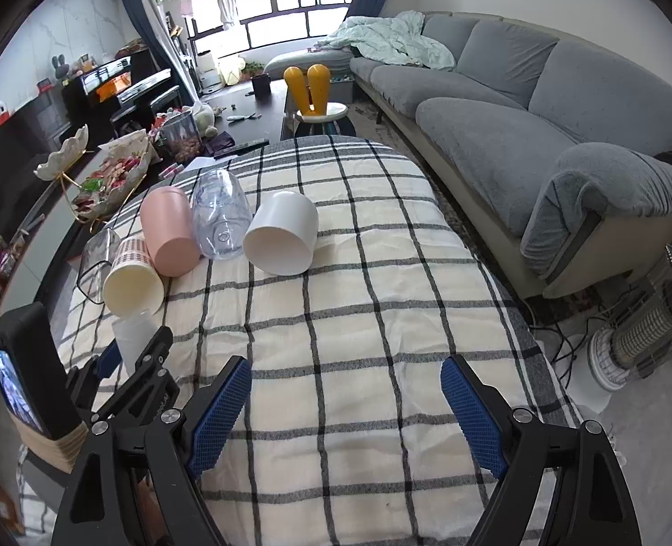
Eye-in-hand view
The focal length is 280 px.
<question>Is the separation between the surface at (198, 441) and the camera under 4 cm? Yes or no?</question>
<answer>no</answer>
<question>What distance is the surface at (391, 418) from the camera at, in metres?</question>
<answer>0.184 m</answer>
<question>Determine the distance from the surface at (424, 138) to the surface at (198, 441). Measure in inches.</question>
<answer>44.5 in</answer>
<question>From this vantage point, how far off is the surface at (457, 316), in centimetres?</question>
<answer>22.9 cm</answer>
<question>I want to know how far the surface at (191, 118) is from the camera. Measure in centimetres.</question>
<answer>63.0 cm</answer>
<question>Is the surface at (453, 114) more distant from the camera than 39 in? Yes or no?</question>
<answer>no</answer>
